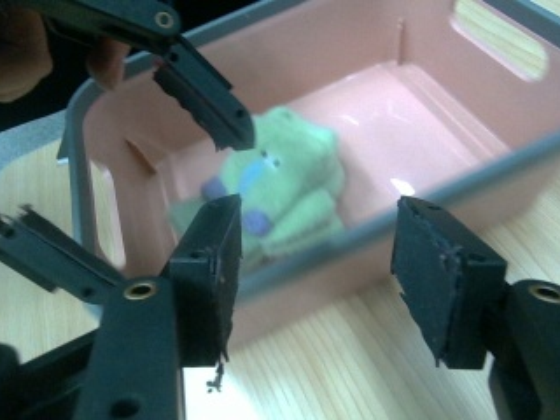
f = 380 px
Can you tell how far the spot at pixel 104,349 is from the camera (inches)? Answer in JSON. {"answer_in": 2.2}
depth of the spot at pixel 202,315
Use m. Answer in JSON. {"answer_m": 0.073}
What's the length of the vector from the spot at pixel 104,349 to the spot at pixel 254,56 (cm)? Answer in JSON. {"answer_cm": 26.7}
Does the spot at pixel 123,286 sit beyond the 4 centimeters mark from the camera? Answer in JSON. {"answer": true}
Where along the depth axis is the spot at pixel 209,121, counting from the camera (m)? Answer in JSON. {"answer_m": 0.144}
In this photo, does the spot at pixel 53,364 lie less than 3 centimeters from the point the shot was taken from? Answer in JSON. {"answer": false}
